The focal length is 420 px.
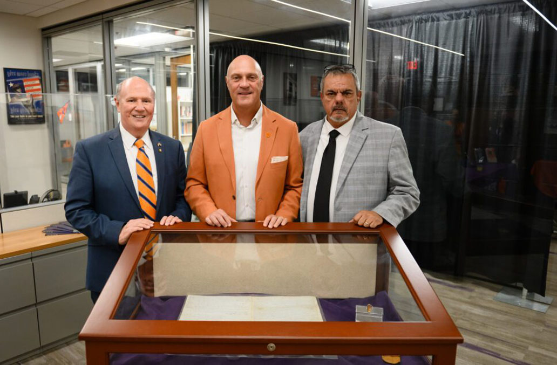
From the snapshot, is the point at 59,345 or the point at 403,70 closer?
the point at 59,345

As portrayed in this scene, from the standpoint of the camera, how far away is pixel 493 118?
3.40 m

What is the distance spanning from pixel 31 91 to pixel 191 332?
6737 mm

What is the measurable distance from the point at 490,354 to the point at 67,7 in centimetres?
587

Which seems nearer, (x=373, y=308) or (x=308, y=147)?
(x=373, y=308)

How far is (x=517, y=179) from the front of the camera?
11.1ft

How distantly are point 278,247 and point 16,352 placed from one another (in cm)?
234

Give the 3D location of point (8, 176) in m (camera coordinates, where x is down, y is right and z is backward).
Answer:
(-0.05, -2.11, -3.30)

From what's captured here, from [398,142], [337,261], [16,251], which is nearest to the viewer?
[337,261]

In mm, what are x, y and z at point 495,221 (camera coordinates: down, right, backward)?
(335, 1848, -3590)

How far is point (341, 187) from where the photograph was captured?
5.85 feet

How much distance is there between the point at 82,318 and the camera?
3012 millimetres

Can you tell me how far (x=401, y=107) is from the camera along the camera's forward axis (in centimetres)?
368

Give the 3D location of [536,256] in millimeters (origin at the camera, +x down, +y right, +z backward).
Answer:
(600, 2097, -3428)

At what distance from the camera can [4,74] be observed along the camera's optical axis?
5.88m

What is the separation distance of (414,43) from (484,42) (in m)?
0.53

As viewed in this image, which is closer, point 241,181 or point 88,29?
point 241,181

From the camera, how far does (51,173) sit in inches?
152

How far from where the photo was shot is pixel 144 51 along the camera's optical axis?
4.64m

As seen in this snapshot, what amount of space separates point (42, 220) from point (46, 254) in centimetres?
60

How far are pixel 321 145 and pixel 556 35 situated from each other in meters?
2.31

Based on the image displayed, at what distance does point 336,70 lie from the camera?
1842 millimetres

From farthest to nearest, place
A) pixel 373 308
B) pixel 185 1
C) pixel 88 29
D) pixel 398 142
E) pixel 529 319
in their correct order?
pixel 88 29 → pixel 185 1 → pixel 529 319 → pixel 398 142 → pixel 373 308
